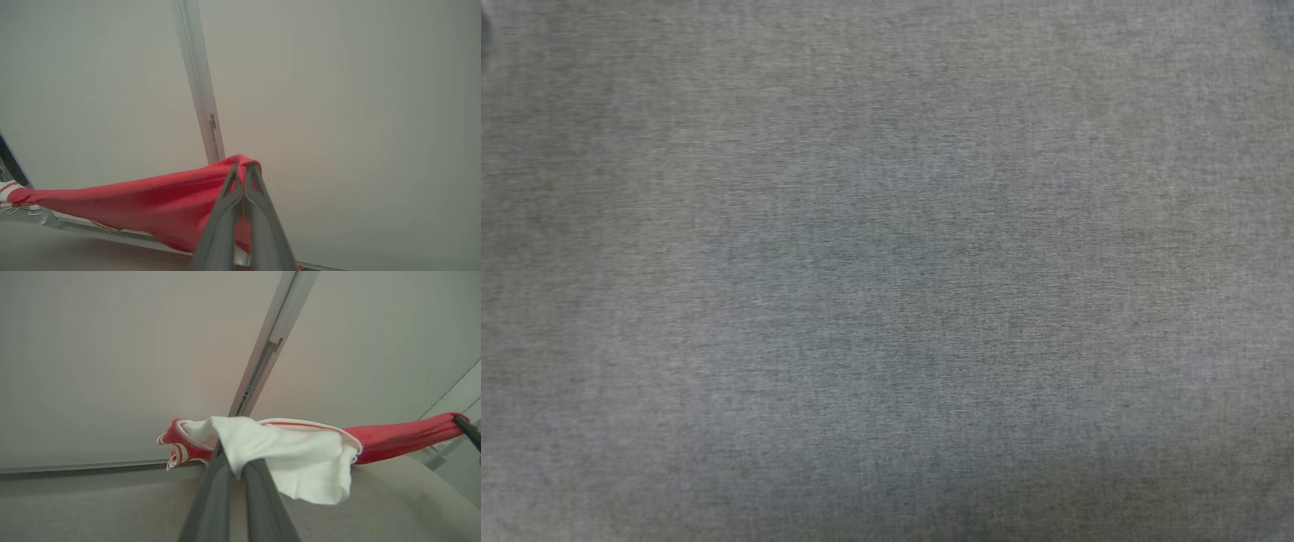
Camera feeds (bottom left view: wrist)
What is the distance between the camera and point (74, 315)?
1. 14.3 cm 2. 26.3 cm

2.

